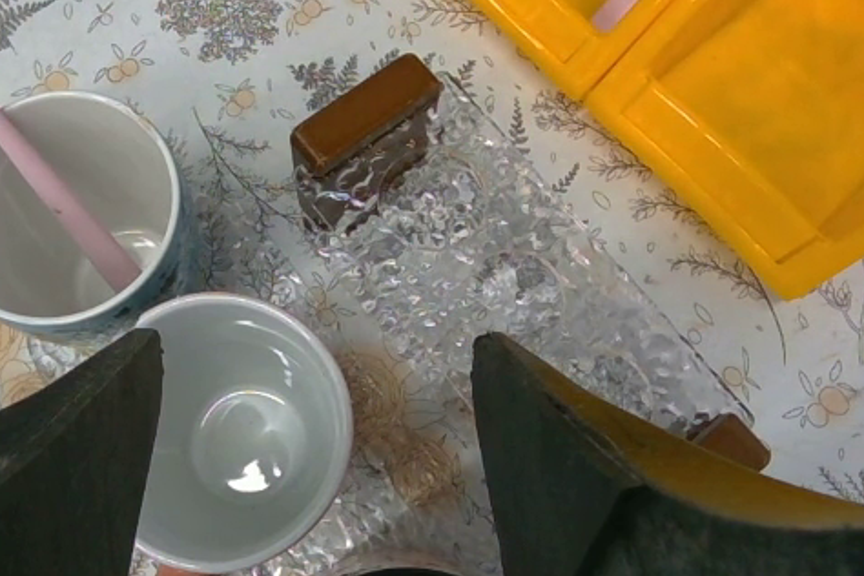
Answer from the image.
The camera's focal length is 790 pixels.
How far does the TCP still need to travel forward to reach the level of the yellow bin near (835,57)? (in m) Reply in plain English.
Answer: Along where the gripper points, the separation between its tips and the yellow bin near (835,57) is 0.237m.
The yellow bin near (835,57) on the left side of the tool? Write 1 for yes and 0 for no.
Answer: 0
